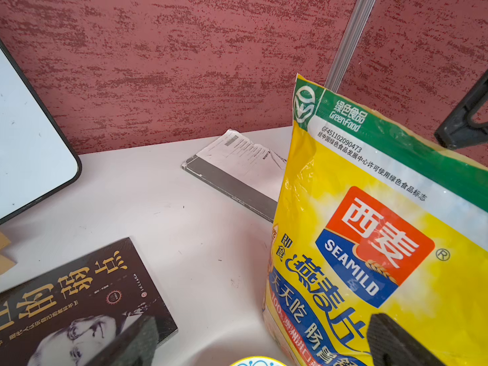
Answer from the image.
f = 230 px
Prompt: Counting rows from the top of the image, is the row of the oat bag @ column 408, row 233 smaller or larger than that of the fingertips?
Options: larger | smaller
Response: smaller

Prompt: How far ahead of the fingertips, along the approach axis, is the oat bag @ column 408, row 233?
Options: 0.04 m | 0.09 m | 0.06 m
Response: 0.06 m

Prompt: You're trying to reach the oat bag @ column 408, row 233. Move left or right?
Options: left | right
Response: right

